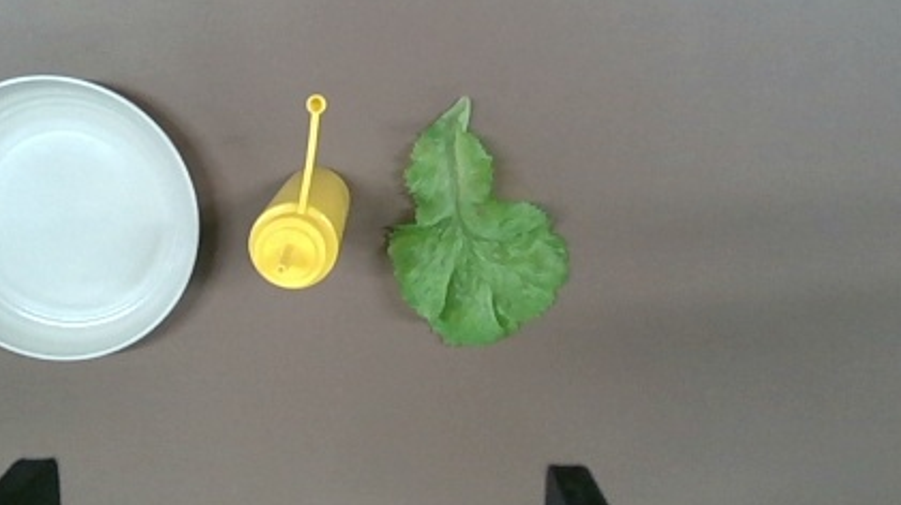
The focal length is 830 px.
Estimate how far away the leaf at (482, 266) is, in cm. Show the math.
Real span ≈ 13.9 cm
Edges: (411, 162), (521, 323)
Span in pixels = √((521 - 411)² + (323 - 162)²) = 195 px
Depth = focal length · real span / span in pixels = 830 · 13.9 / 195 = 59.2 cm
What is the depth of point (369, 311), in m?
0.59
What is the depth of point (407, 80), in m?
0.57
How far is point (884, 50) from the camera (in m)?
0.56
